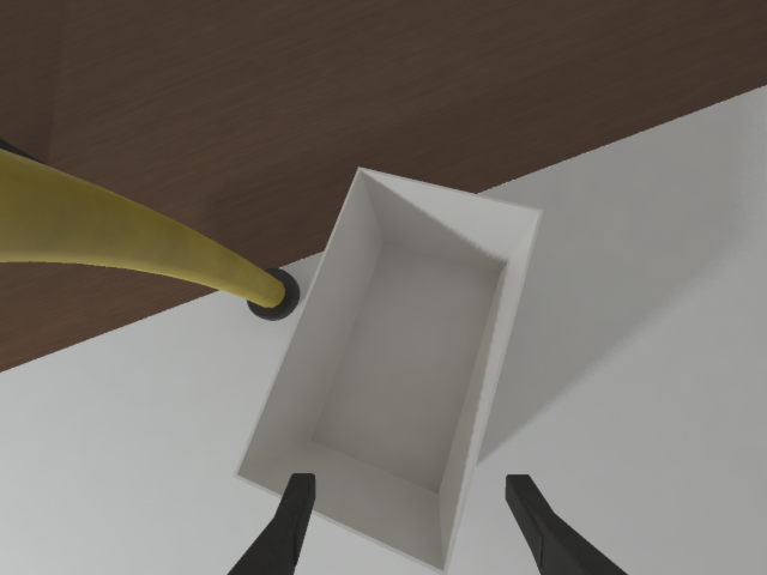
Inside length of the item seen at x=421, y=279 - 13 inches
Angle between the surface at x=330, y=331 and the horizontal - 90°
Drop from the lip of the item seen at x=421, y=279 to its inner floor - 8 inches
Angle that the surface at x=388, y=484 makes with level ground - 90°
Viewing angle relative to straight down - 17°
